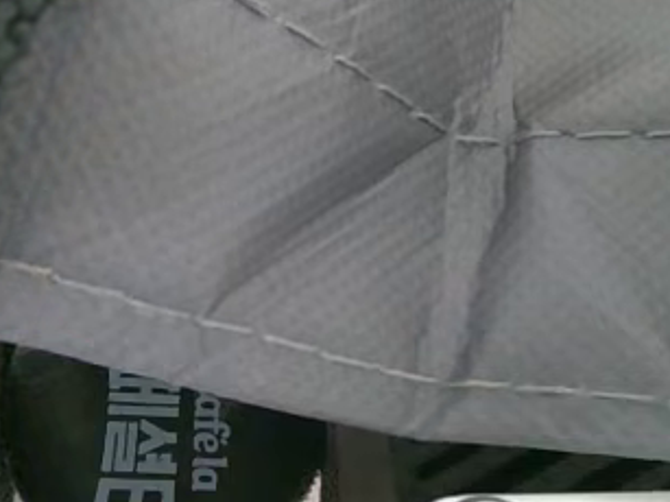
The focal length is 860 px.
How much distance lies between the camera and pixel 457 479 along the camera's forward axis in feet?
0.254

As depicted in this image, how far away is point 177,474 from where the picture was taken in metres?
0.099

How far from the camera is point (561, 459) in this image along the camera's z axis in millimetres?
81

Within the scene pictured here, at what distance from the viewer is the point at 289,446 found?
0.102 meters
